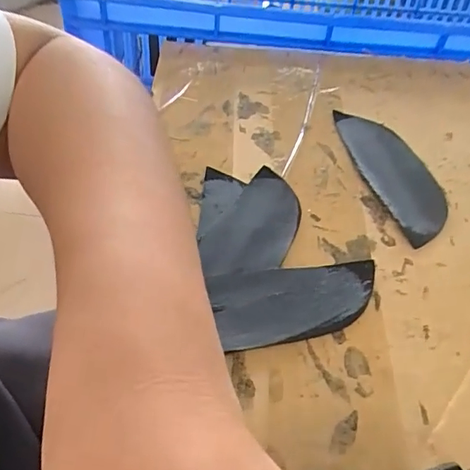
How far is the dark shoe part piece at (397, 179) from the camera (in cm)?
35.3
